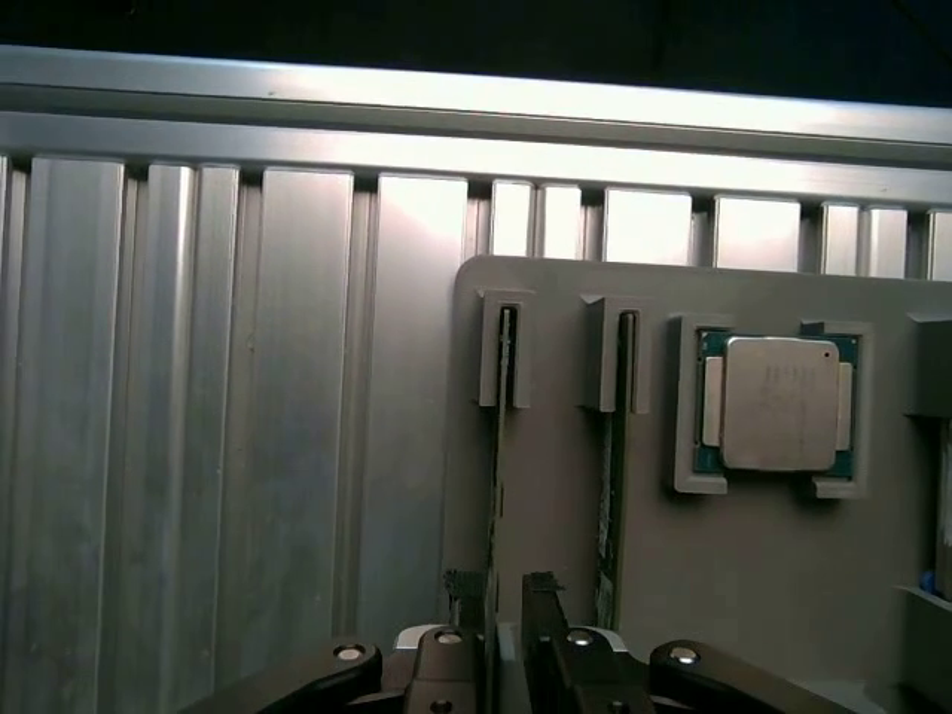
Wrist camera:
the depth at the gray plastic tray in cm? 20.0 cm
